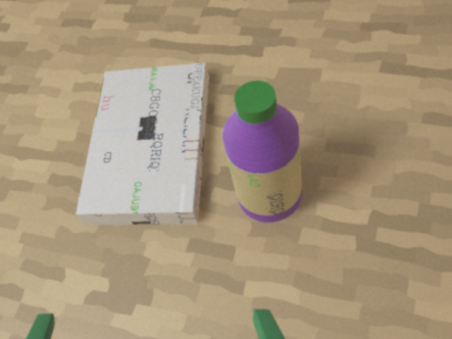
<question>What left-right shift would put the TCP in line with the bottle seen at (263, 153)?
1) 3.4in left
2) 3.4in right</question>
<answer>2) 3.4in right</answer>
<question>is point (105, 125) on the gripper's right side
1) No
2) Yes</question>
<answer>1) No</answer>
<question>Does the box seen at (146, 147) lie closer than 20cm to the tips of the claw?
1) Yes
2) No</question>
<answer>2) No</answer>
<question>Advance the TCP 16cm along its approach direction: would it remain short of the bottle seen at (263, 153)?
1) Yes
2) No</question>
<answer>1) Yes</answer>
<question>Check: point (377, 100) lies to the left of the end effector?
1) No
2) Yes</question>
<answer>1) No</answer>
